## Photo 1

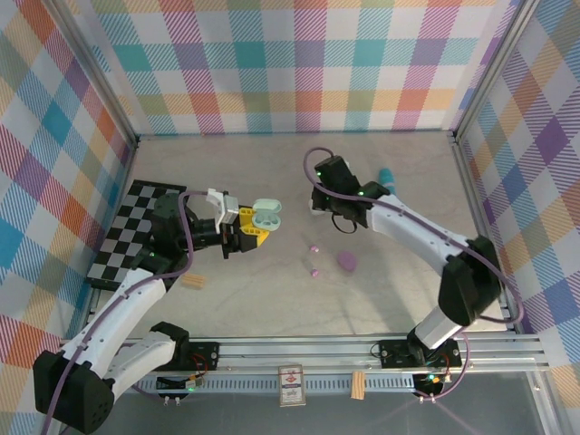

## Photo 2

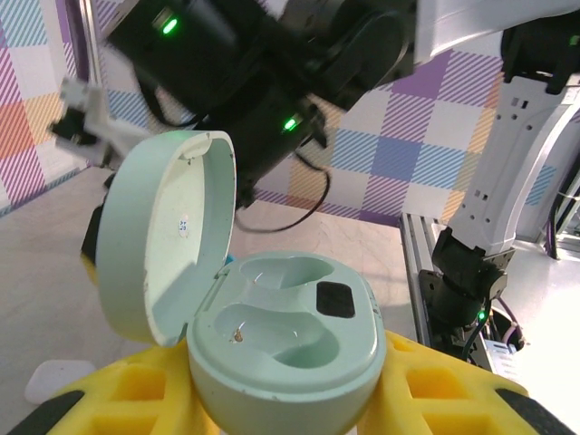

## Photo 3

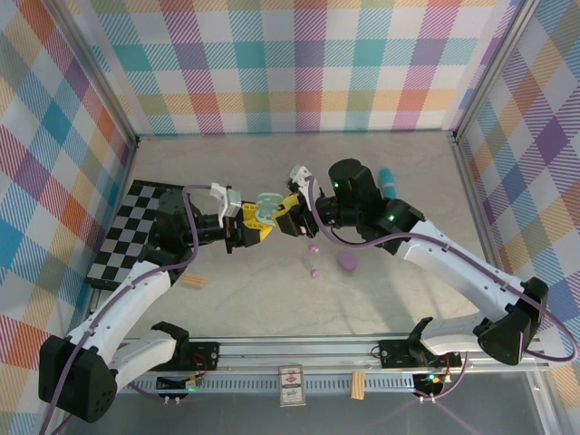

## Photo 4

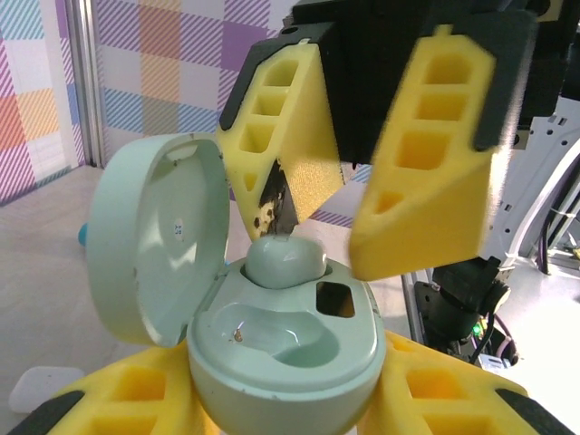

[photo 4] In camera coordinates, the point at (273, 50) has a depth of 11.6 cm.
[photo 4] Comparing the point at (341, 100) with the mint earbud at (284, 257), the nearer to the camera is the mint earbud at (284, 257).
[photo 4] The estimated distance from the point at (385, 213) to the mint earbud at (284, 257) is 2.6 cm.
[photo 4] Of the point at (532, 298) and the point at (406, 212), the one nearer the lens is the point at (406, 212).
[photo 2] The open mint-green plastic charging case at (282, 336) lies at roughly 7.1 cm from the camera.
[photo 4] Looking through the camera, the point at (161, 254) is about 7.5 cm away.
